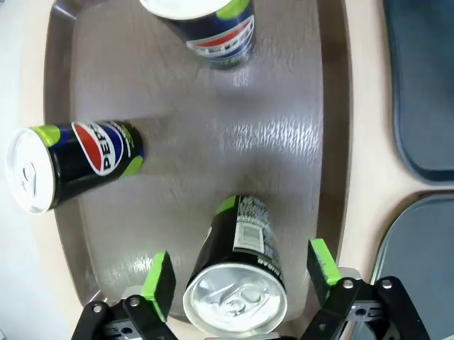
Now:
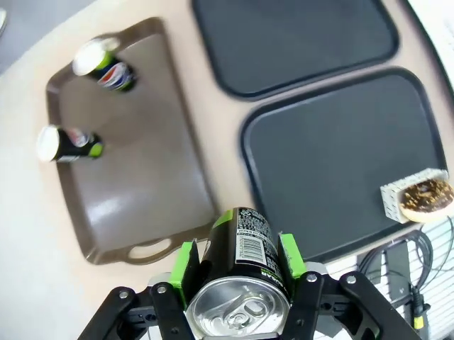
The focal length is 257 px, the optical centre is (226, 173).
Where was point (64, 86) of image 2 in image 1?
[85, 10]
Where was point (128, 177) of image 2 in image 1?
[181, 227]
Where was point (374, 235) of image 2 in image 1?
out of view
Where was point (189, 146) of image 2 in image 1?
[311, 217]
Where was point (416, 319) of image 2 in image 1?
out of view
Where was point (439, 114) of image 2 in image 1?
out of view
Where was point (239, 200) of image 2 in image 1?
hidden
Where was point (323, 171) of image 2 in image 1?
[436, 285]
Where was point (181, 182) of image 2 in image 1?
hidden
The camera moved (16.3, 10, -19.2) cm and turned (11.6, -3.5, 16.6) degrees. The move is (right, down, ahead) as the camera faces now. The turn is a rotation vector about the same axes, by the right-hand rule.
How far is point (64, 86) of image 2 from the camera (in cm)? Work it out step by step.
Same point in image 1: (85, 10)
Lens distortion: too large to triangulate
Depth: about 43.6 cm
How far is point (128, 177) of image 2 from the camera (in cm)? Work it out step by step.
Same point in image 1: (181, 227)
Lens distortion: too large to triangulate
Depth: about 41.9 cm
